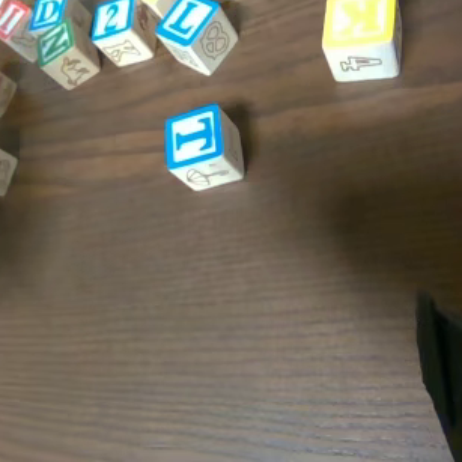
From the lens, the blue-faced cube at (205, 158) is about 234 millimeters away.
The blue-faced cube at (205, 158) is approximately 39 millimeters in width.
